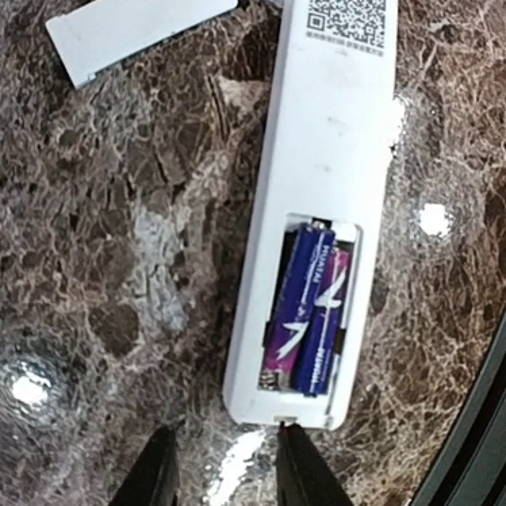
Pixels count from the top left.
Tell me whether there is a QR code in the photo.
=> Yes, there is a QR code in the photo.
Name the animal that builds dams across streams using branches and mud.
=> The beaver
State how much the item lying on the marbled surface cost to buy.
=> Can't tell from the photo.
Side offset from my fingertips to the remote located at (325, 130)? Use a full sentence.
=> Measured left/right from the fingertips, the remote located at (325, 130) sits 27 mm right.
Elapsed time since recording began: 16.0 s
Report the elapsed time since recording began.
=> 16.0 s
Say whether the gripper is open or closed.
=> The gripper is open.
How much does the wrist need to advance for the fingertips to be even with the remote located at (325, 130)? Use a full sentence.
=> The forward distance from the fingertips along the gripper's axis to the remote located at (325, 130) is 62 mm.
